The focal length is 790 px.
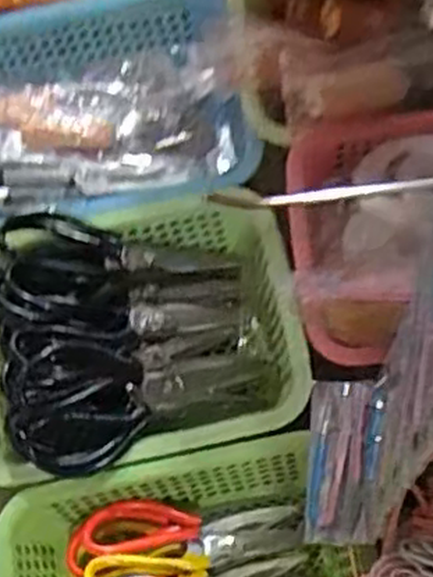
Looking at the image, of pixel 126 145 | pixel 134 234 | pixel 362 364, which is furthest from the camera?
pixel 126 145

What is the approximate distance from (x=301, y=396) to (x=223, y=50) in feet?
1.003

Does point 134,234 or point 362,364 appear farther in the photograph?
point 134,234

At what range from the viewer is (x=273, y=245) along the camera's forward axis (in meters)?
0.708

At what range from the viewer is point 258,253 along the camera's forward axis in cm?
72.1

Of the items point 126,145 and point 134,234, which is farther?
point 126,145

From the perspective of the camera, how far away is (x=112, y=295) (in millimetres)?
694

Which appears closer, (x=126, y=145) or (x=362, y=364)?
(x=362, y=364)

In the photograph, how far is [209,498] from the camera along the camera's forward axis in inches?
27.42

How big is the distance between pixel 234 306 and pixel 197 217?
0.086 meters

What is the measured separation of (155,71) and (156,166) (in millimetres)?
95

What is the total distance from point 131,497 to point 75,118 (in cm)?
37.1

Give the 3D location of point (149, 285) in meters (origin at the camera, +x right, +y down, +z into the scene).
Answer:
(-0.059, -0.001, 0.726)

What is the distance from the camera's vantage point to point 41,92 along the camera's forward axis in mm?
814

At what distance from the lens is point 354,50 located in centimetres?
70.3

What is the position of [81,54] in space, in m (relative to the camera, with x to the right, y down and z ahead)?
(-0.132, -0.228, 0.847)

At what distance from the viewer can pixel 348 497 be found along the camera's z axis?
1.995 ft

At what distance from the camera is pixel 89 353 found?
0.664 metres

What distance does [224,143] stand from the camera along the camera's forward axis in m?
0.818

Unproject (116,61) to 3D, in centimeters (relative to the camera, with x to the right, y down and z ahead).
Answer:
(-9.9, -22.4, 85.5)

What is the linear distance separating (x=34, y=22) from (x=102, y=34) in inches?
2.53

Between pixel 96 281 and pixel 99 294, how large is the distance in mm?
11

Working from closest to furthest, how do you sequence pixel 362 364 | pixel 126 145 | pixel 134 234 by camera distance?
1. pixel 362 364
2. pixel 134 234
3. pixel 126 145
